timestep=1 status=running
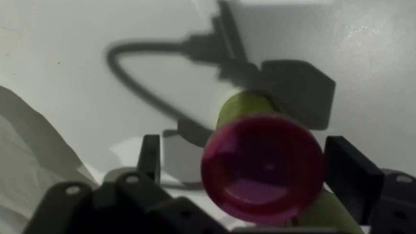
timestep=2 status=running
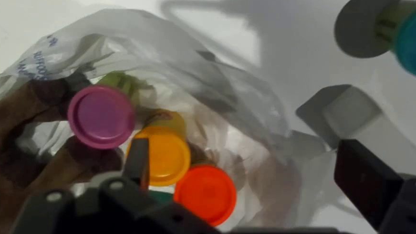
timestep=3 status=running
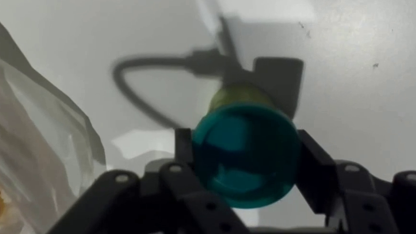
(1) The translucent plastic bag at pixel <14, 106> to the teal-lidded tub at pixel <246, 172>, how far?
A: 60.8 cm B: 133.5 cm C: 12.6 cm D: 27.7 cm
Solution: C
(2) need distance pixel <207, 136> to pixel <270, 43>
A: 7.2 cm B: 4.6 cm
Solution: A
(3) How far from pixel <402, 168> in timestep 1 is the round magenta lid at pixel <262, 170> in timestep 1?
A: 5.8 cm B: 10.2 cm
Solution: B
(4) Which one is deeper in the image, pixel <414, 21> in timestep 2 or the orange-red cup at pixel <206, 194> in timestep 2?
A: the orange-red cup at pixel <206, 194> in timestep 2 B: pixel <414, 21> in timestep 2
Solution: A
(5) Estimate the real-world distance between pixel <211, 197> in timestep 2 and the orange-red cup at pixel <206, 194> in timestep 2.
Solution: 0.5 cm
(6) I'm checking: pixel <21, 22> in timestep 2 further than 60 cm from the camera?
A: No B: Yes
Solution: A
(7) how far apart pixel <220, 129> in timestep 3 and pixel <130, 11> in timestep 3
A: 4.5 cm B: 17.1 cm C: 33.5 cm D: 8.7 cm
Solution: D
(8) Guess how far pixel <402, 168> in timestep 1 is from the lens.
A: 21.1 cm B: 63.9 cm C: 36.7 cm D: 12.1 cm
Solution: A
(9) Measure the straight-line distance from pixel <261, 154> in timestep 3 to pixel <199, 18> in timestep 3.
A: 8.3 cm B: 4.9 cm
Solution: A
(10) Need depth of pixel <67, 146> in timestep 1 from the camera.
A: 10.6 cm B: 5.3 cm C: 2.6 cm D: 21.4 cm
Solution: D
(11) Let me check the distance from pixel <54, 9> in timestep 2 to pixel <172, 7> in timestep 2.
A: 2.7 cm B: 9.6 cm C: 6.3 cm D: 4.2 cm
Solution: B
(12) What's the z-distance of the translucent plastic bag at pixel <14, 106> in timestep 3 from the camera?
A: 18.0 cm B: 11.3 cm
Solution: A
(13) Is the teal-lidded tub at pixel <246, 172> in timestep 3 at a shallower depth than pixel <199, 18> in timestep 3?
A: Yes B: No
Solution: A
